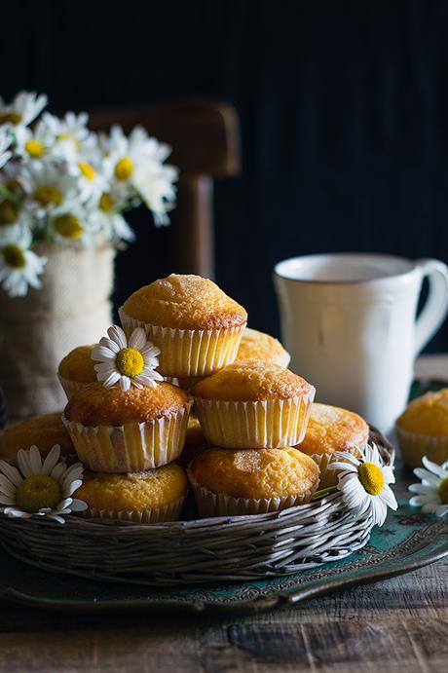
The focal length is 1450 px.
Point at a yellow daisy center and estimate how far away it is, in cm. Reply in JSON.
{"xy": [38, 493], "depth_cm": 76.5}
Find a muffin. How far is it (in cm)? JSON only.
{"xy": [251, 480], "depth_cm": 76.0}
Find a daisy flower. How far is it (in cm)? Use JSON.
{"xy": [365, 483], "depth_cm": 77.9}
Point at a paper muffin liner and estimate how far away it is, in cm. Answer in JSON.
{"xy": [130, 443], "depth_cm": 76.5}
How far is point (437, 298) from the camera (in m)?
1.02
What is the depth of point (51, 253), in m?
1.01
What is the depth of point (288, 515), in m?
0.75
